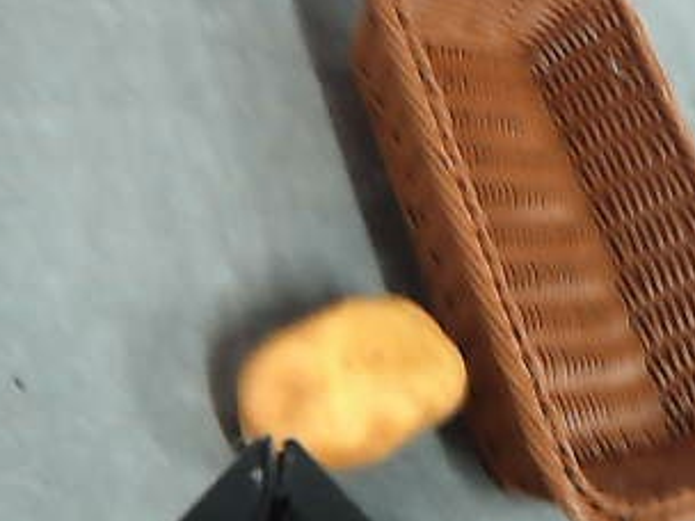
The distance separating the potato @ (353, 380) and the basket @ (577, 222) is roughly 9.5 inches.
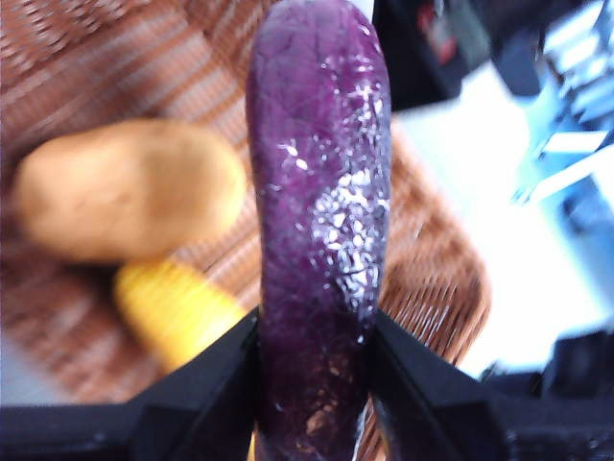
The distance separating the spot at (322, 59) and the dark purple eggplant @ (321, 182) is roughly 0.9 inches.
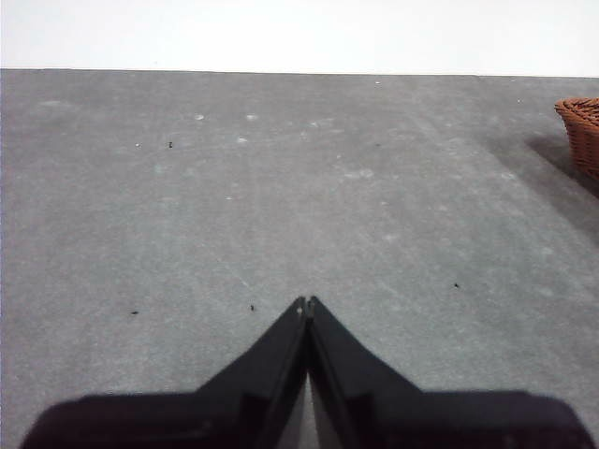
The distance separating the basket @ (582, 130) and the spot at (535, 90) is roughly 12.4 inches.
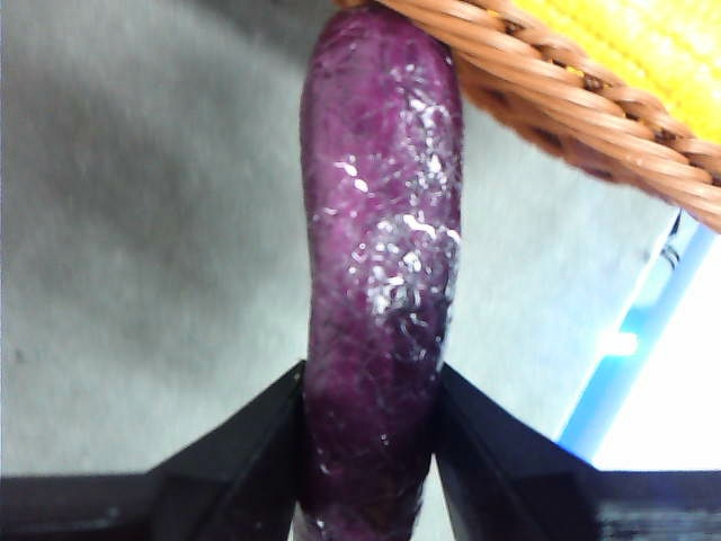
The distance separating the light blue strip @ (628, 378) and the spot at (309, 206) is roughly 10.4 inches.
